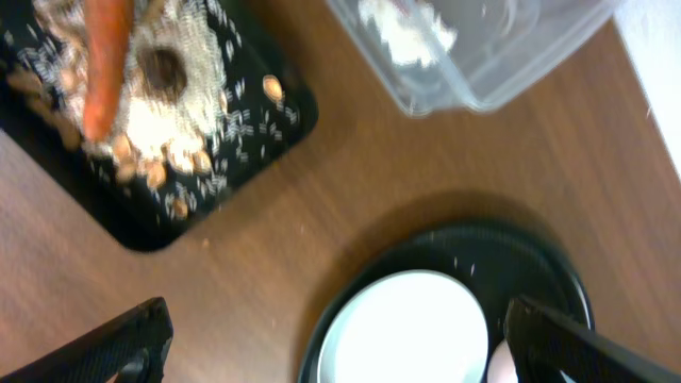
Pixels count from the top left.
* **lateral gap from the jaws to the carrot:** 17.1 cm to the left.
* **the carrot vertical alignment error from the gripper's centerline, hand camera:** 4.6 cm up.
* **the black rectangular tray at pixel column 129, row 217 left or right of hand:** Left.
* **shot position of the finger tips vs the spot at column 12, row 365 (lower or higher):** Higher.
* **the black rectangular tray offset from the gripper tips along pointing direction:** 17.6 cm.
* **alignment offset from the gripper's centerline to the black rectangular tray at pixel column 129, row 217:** 17.6 cm to the left / 7.2 cm down.
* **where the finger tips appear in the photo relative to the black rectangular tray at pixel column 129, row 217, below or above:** Below.
